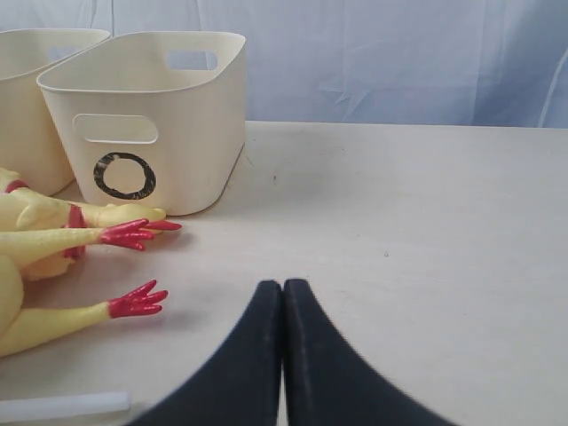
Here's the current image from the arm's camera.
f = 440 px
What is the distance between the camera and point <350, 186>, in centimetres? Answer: About 52.6 cm.
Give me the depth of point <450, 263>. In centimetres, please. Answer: About 40.9 cm.
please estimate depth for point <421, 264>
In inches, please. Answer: About 16.0 in.
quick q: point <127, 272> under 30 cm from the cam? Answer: No.
